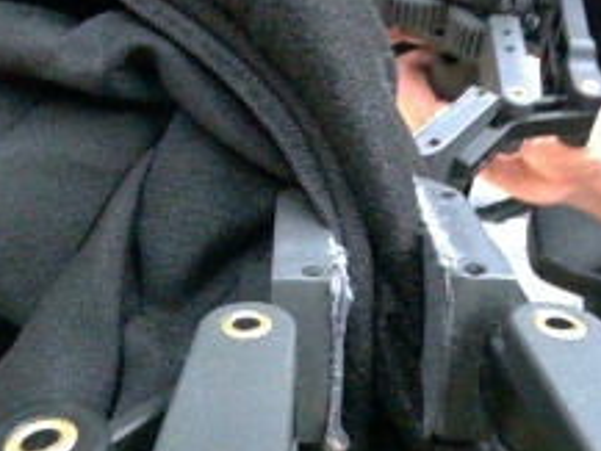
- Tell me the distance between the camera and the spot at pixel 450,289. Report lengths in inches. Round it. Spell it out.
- Three inches
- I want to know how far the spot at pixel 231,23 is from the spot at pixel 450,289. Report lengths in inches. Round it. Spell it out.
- Two inches
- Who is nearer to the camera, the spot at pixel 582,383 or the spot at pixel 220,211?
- The spot at pixel 582,383
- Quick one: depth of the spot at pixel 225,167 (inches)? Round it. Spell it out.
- Four inches
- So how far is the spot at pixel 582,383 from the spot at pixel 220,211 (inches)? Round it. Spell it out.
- Two inches
